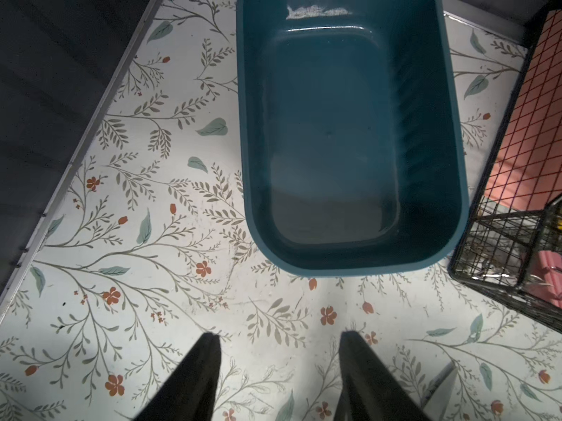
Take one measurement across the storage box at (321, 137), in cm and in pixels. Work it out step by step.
Real size: about 16.6 cm
Edge pixels: (239, 140), (461, 132)
Size in pixels = sqrt((461 - 239)^2 + (140 - 132)^2) = 222 px
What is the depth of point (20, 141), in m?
0.231
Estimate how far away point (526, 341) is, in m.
0.223
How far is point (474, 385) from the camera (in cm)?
21.9
